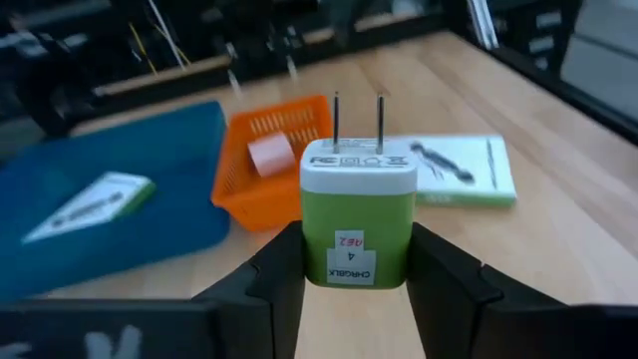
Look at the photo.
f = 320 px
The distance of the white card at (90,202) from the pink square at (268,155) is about 21.3 cm.
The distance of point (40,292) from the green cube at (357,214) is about 35.9 cm.
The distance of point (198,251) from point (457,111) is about 33.4 cm.
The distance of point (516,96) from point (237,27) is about 43.8 cm.
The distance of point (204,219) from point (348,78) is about 34.6 cm.
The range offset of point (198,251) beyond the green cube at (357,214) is 21.7 cm.
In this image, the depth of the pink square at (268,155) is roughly 35.1 cm.
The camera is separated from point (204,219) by 27.8 cm.
